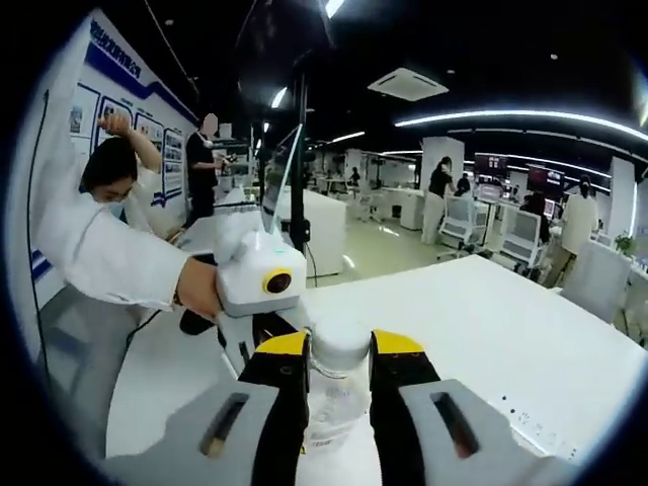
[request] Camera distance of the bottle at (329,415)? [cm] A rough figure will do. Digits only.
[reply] 21
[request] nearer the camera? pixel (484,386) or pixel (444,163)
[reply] pixel (484,386)
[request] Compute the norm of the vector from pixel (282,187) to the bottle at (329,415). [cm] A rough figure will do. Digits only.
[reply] 39
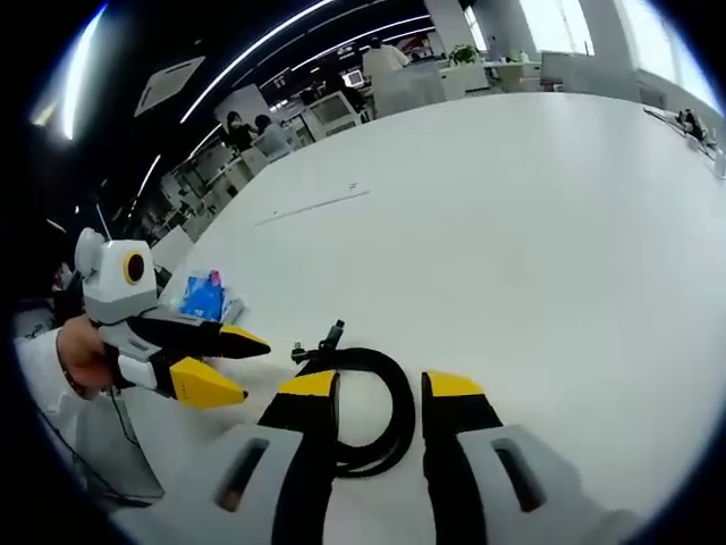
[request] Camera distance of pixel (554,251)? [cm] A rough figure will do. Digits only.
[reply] 18
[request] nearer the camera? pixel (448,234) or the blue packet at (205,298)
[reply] pixel (448,234)
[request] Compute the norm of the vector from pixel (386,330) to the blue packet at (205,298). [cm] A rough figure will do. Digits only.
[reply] 31
